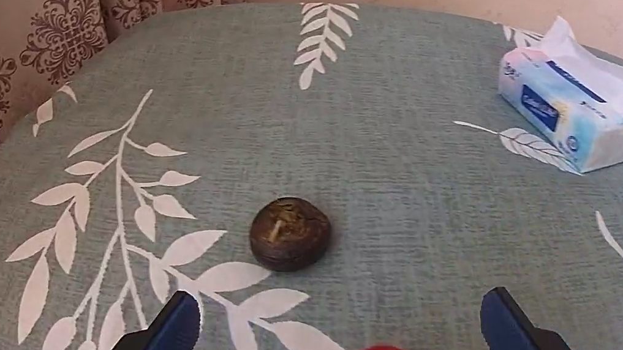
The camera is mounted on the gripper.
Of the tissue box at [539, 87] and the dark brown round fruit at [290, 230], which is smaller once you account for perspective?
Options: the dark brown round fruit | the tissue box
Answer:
the dark brown round fruit
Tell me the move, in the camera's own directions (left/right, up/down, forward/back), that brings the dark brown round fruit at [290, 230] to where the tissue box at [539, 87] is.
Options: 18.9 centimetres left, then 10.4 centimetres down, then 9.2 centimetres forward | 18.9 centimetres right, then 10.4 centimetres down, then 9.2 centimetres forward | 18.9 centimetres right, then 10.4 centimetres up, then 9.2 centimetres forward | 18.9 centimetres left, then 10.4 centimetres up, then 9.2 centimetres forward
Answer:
18.9 centimetres right, then 10.4 centimetres up, then 9.2 centimetres forward
